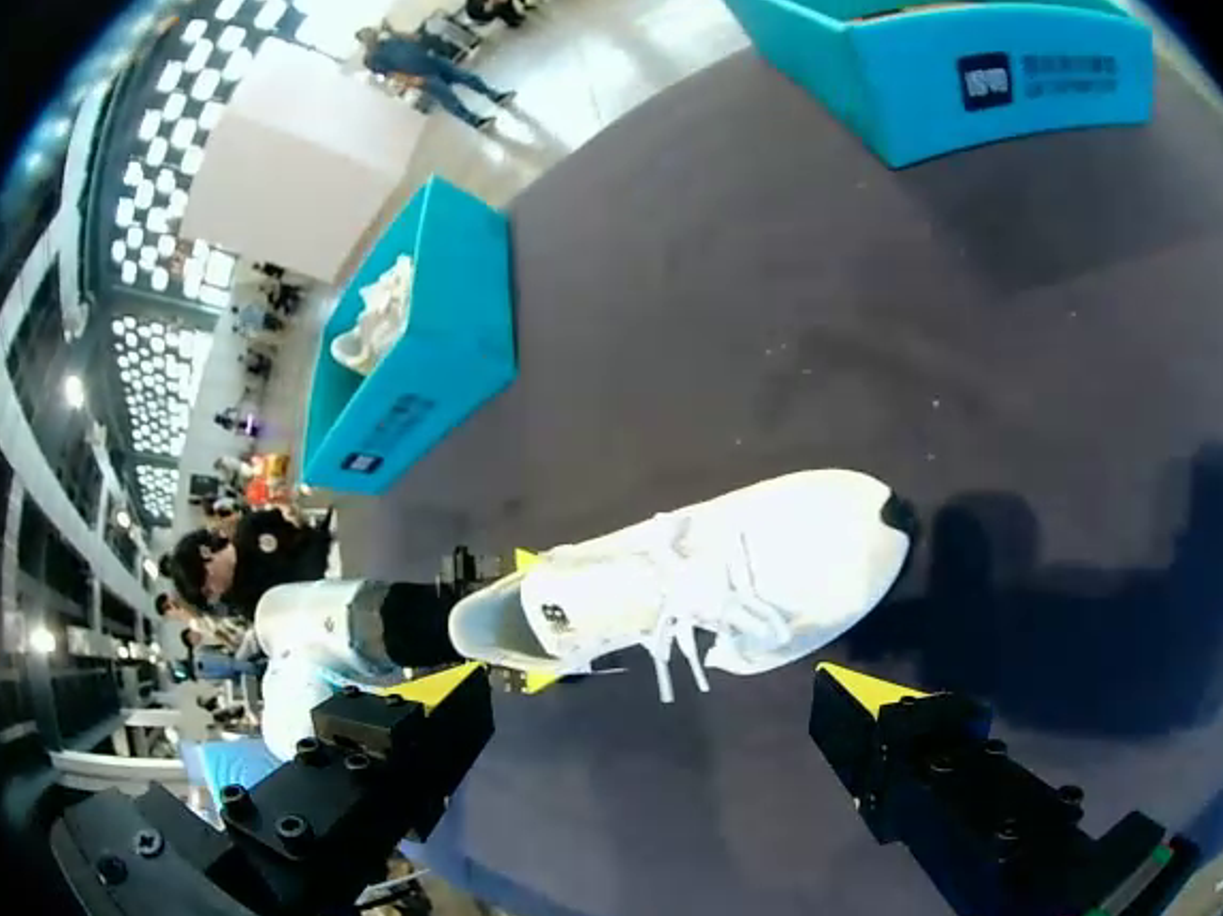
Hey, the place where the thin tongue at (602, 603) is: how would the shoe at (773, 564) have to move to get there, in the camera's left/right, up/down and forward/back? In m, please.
0.085 left, 0.022 down and 0.017 forward
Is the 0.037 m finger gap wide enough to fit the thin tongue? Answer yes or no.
no
